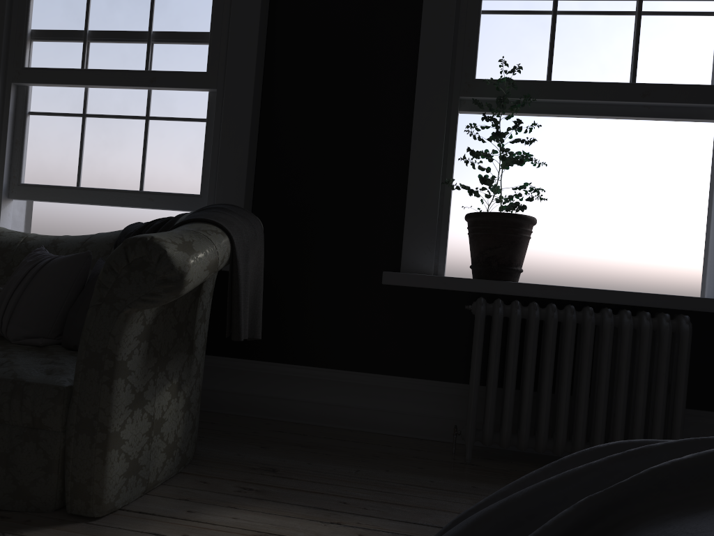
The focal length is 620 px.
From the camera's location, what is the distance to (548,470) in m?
1.01

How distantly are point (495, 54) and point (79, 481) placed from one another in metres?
2.86

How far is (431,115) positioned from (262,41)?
1.12 meters

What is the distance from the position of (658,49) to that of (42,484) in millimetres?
3430

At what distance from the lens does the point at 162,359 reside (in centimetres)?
228

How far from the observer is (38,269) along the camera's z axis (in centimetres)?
277

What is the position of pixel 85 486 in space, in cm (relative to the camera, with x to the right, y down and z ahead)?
(-89, 67, 202)

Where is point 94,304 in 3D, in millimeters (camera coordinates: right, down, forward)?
(-865, 80, 2037)

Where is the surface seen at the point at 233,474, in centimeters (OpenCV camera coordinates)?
(-51, 81, 258)

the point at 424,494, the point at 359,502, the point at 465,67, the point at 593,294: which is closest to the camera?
the point at 359,502

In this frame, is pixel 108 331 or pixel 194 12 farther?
pixel 194 12

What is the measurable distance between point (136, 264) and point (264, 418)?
184 centimetres

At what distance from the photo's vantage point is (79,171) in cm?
385

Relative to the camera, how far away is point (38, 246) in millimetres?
3248

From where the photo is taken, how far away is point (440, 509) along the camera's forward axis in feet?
7.83

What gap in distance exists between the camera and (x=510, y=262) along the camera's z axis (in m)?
3.15

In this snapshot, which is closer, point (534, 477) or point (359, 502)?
point (534, 477)

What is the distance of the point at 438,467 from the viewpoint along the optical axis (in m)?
2.94

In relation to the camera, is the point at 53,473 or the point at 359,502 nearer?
the point at 53,473

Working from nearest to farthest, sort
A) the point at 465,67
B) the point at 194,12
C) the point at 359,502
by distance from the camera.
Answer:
the point at 359,502 < the point at 465,67 < the point at 194,12

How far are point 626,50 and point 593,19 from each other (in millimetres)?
245

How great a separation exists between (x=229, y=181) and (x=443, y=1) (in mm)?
1548

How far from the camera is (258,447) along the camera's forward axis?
3013 mm
